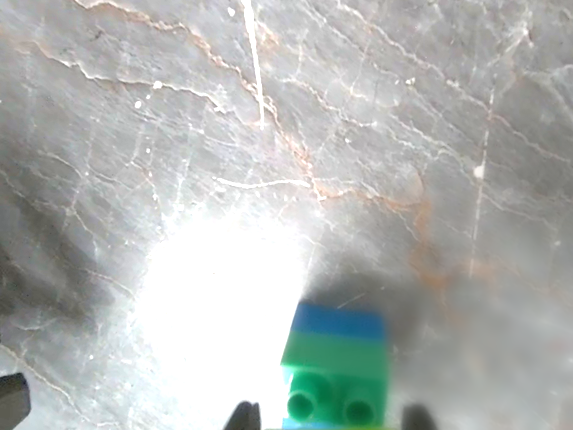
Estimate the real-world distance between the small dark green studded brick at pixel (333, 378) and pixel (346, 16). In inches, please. Just about 4.0 inches.
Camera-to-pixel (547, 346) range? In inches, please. Depth: 5.5 inches.
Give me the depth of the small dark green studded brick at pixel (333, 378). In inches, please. Estimated at 4.7 inches.
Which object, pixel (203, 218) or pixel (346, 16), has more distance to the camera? Pixel (203, 218) is more distant.
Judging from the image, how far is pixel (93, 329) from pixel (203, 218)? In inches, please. Roughly 2.3 inches.
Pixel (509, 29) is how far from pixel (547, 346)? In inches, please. ~4.0 inches
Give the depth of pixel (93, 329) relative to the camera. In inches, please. Estimated at 6.7 inches.
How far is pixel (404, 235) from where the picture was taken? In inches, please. About 5.6 inches.
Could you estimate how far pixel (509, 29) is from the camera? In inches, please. Looks like 4.7 inches.
